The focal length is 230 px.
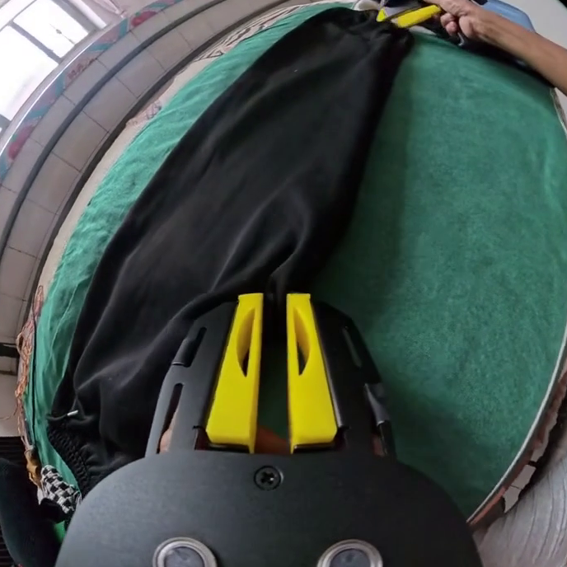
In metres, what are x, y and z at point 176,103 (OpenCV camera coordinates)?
(-0.320, -0.563, 0.550)

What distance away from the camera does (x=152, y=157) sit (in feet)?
1.606

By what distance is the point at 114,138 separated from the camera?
1095mm

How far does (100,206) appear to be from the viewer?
501 mm

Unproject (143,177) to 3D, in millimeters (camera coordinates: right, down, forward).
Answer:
(-339, -267, 479)

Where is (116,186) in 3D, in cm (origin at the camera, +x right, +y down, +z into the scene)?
(-44.6, -27.1, 50.1)

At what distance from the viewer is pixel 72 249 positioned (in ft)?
1.641

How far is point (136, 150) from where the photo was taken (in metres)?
0.525

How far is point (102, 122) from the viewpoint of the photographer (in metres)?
0.977

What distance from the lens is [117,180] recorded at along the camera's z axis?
509 mm

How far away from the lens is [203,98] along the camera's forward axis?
51.8 centimetres

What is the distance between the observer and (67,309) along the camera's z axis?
44.6 cm
